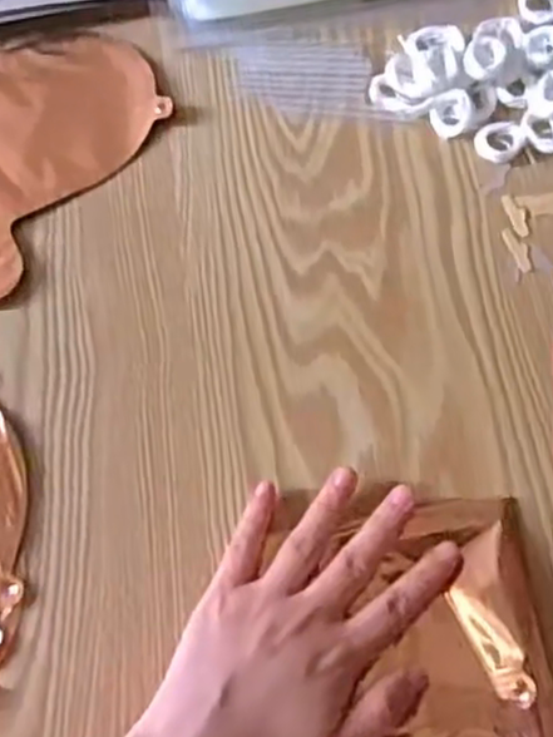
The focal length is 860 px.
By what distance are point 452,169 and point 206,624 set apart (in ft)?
0.929

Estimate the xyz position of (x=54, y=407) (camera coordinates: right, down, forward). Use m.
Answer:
(-0.118, 0.020, 0.468)

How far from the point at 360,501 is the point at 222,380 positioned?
0.328 feet

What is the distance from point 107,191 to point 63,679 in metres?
0.265

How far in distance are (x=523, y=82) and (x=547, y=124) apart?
3.0 centimetres

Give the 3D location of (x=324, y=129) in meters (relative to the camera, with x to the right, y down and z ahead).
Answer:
(0.029, -0.145, 0.510)

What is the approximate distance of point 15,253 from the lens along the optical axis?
0.498 meters

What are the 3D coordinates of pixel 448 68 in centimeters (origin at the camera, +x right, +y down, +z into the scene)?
(10.2, -17.9, 49.5)

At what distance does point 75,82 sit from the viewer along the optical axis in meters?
0.533

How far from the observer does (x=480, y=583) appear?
1.347 ft

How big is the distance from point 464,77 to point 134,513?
310 mm

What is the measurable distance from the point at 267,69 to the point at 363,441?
24.4 cm

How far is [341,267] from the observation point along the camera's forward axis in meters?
0.478

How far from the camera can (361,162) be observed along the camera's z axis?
0.500m

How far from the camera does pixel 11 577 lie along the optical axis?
437 millimetres

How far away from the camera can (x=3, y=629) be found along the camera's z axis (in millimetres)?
430

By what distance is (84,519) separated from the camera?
1.467ft

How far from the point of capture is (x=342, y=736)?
38.0 cm
